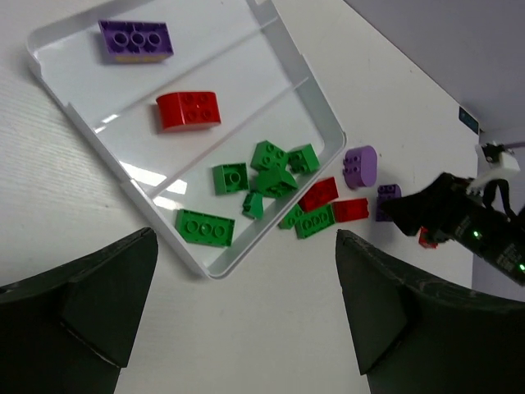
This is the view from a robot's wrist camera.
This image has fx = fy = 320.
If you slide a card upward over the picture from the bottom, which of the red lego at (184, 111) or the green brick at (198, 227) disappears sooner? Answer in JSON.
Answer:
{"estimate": "the green brick"}
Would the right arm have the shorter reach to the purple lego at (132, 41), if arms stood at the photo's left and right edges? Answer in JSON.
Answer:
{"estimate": "no"}
